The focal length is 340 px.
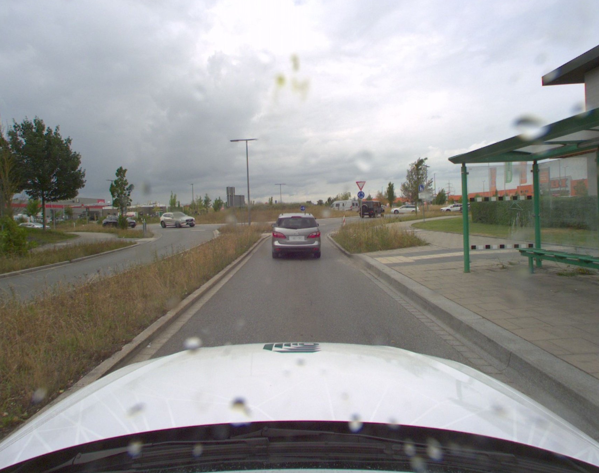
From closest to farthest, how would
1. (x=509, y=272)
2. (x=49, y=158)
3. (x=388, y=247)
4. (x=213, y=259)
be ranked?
(x=509, y=272), (x=213, y=259), (x=388, y=247), (x=49, y=158)

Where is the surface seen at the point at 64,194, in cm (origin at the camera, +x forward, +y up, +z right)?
(2413, 304, -1722)

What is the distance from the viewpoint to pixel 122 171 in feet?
100

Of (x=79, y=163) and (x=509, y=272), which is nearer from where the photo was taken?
(x=509, y=272)

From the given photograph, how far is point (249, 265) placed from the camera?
10.4 metres

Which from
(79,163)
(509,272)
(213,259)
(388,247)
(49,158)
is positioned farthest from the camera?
(79,163)

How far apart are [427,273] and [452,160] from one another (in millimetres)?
2414

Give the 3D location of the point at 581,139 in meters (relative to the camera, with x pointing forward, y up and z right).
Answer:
(5.86, 1.63, 4.73)

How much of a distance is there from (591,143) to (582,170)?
0.74m

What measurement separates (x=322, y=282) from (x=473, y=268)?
129 inches

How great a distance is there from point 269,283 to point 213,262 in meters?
1.57

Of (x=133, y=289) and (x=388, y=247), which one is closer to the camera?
(x=133, y=289)

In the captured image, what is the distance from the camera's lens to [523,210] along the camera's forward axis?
58.2 feet

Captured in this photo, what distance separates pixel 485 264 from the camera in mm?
8001

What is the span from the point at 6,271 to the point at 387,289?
12001 millimetres

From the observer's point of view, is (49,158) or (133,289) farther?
(49,158)

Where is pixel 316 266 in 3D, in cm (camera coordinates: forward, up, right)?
(1072, -89, 49)

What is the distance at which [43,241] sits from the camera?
21.4 m

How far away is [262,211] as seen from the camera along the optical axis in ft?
141

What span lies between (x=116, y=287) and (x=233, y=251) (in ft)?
19.5

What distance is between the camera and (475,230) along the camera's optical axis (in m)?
16.9

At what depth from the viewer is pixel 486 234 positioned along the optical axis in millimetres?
14735

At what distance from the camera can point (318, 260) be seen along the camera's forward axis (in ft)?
37.8
